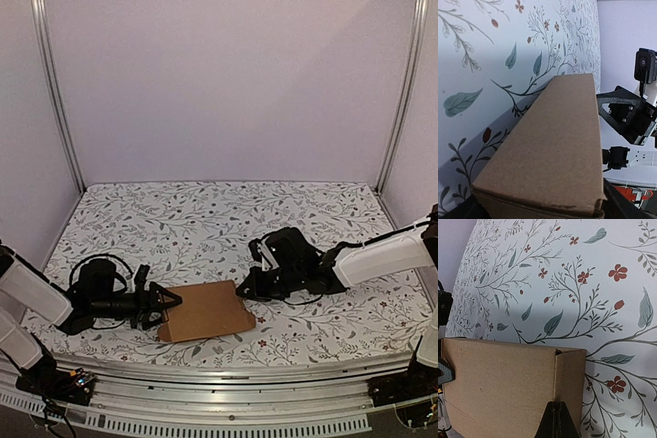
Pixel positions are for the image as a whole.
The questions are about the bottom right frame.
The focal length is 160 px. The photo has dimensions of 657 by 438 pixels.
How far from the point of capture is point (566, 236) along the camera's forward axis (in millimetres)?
162

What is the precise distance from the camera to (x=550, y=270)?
0.175 m

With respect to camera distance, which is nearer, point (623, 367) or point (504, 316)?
point (623, 367)

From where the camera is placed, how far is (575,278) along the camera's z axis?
0.493ft

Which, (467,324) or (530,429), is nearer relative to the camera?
(530,429)

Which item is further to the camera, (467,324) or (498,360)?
(467,324)

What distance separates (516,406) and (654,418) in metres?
0.110

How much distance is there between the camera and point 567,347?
13.8cm

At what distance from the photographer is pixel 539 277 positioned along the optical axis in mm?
185

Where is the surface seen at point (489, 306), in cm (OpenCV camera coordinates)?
(-10.4, -4.0, 26.6)

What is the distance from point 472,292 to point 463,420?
0.282 metres

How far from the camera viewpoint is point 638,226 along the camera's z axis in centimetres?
10.6

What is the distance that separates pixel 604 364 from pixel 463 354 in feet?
0.465

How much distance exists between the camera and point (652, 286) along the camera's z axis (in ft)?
0.328

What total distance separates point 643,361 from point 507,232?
308 mm

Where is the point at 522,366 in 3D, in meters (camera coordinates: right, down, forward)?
(-0.018, 0.026, 0.107)

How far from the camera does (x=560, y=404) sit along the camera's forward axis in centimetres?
8.5
